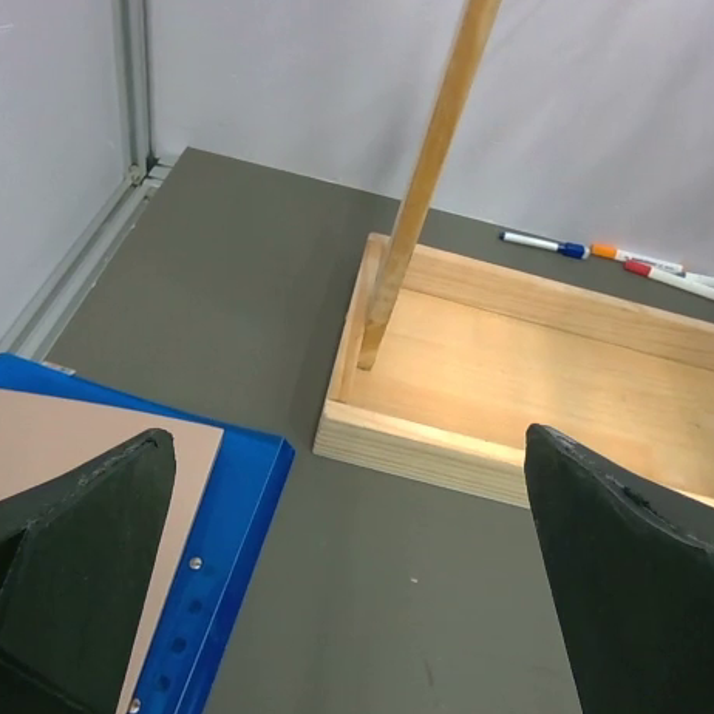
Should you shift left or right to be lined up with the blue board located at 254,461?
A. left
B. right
A. left
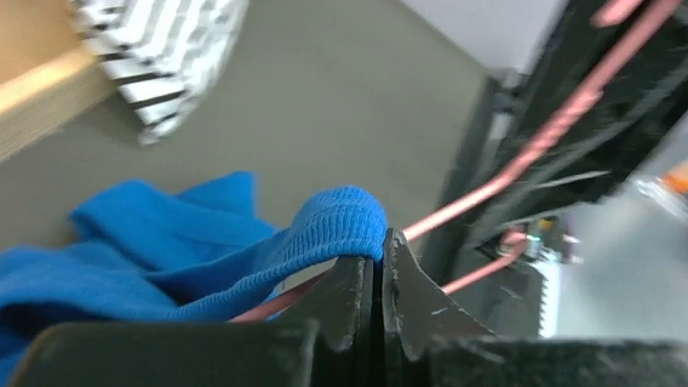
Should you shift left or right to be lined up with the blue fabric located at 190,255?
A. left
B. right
A. left
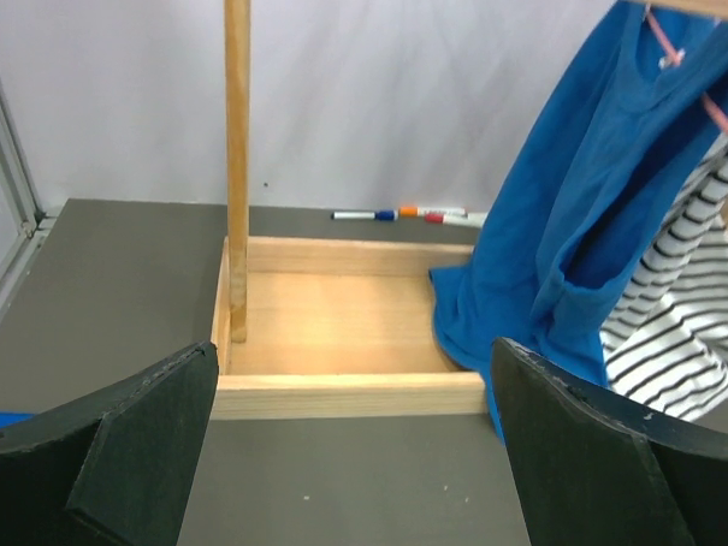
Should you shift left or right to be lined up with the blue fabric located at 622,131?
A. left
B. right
B. right
